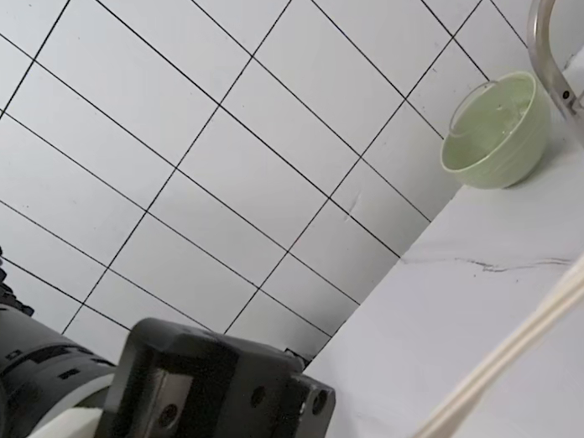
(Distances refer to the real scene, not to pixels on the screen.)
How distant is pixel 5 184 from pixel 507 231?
1.730 feet

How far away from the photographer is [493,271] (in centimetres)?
52.7

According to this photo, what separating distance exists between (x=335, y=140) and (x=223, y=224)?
16.2 cm

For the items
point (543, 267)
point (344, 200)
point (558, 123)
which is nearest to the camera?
point (543, 267)

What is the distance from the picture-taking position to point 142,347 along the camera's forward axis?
125 millimetres

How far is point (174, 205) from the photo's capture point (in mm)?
673

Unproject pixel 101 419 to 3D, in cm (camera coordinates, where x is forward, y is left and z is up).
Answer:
(12.2, 4.2, -4.2)

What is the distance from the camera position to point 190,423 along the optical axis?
134 mm

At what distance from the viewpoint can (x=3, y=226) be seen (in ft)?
2.123

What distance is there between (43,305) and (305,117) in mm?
372

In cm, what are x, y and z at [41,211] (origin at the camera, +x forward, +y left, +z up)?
(64.9, 27.5, 0.2)

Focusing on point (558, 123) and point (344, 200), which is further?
point (344, 200)

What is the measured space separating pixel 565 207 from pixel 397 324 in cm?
20.5

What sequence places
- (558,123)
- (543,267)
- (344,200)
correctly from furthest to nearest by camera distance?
(344,200) > (558,123) > (543,267)

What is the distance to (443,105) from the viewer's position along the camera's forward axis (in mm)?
692

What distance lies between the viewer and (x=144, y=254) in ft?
2.243

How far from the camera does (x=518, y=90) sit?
572mm

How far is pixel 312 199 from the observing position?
2.296 ft

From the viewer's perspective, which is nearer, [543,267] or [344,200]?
[543,267]

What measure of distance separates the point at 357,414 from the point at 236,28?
0.399 meters

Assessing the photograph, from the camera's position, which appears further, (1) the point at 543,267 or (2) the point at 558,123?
(2) the point at 558,123

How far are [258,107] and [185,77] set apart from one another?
3.28 inches

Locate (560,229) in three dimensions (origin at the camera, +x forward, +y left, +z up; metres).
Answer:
(0.490, -0.240, -0.010)
